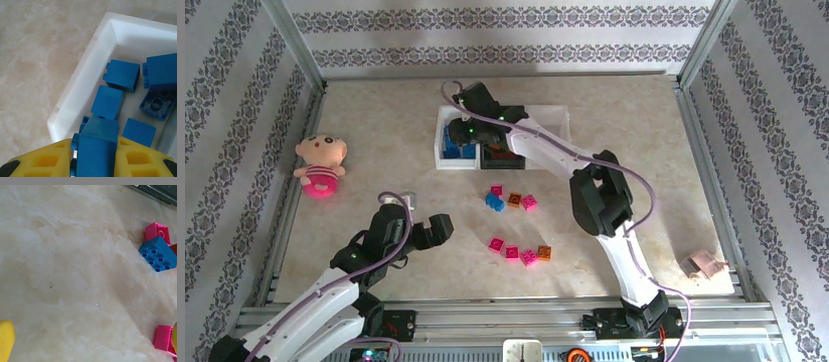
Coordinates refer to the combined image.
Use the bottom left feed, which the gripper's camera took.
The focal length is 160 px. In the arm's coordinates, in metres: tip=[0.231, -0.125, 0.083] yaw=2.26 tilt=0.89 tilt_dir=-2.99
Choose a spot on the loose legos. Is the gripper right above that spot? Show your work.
Loose legos: pixel (159, 253)
Spot straight below the gripper: (54, 324)
Error right in the picture: about 0.131 m
Error up in the picture: about 0.090 m
Picture right, in the arm's axes = (cos(yaw), sin(yaw)) = (cos(2.26), sin(2.26)) = (-0.636, 0.772)
Picture up, in the arm's axes = (-sin(yaw), cos(yaw)) = (-0.772, -0.636)
Move = error right * picture right + error up * picture up = 0.131 * (-0.636, 0.772) + 0.090 * (-0.772, -0.636) = (-0.153, 0.044) m
Target = tip + move = (0.231, -0.125) + (-0.153, 0.044) = (0.078, -0.081) m
Distance to move = sqrt((-0.153)^2 + 0.044^2) = 0.159 m
Lined up (within 0.02 m)? 0.159 >= 0.02, so no
